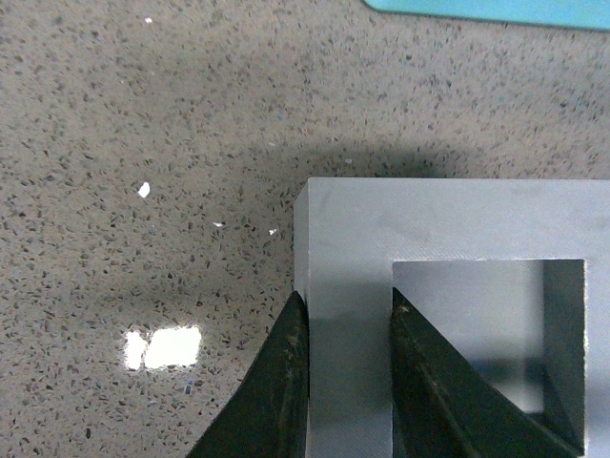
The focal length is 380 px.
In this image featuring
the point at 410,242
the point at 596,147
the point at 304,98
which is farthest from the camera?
the point at 596,147

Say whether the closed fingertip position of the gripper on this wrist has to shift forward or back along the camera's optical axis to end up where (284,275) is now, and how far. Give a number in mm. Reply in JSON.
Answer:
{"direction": "forward", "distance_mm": 70}

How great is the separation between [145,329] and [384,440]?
11.2cm

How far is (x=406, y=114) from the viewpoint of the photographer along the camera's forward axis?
186 mm

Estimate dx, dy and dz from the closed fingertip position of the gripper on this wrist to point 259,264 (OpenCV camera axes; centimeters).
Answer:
(-3.0, -0.5, 6.8)

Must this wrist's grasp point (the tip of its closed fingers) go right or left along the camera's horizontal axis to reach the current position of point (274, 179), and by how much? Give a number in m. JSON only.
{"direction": "left", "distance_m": 0.024}

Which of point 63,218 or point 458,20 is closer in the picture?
point 63,218

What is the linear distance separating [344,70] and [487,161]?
0.283 feet

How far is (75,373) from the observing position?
0.15 m

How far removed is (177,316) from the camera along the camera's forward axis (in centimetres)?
16.3

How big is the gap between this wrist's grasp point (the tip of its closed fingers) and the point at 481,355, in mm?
45

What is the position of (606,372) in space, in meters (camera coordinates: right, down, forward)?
(0.077, 0.035, 0.096)

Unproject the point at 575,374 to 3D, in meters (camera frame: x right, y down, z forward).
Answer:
(0.072, 0.037, 0.100)

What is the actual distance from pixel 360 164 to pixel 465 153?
5.6 centimetres

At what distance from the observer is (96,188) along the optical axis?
0.519ft

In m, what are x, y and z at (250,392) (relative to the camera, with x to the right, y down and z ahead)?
(-0.009, 0.027, 0.066)

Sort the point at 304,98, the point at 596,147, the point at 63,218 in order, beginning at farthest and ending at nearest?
1. the point at 596,147
2. the point at 304,98
3. the point at 63,218

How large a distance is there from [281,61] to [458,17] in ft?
0.30

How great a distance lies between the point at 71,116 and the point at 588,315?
194 mm

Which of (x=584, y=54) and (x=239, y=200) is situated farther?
(x=584, y=54)

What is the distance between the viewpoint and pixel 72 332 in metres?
0.15

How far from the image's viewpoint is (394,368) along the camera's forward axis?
8.9 centimetres

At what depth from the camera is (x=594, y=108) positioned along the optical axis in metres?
0.21

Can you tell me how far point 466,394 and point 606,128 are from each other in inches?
8.67

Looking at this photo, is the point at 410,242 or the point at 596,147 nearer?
the point at 410,242

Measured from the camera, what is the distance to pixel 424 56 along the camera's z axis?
0.19 meters

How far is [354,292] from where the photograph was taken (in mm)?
89
